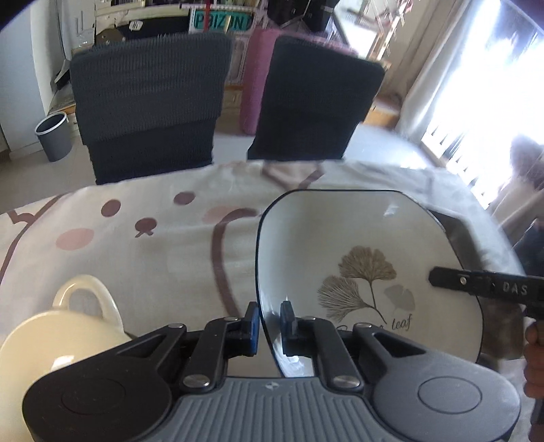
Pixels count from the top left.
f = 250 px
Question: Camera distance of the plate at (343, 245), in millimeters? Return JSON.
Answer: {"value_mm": 209}

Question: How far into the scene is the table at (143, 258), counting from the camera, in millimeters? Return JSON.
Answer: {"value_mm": 218}

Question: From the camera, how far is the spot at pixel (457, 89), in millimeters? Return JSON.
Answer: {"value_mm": 1701}

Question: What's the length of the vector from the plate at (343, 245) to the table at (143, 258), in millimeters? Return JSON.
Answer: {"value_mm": 183}

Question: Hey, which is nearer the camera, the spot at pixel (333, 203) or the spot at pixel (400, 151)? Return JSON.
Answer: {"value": "spot at pixel (333, 203)"}

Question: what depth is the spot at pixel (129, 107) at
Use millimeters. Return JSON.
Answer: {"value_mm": 456}

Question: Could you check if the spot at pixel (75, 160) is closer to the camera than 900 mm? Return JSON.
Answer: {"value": false}

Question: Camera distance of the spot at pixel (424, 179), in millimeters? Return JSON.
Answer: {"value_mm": 416}

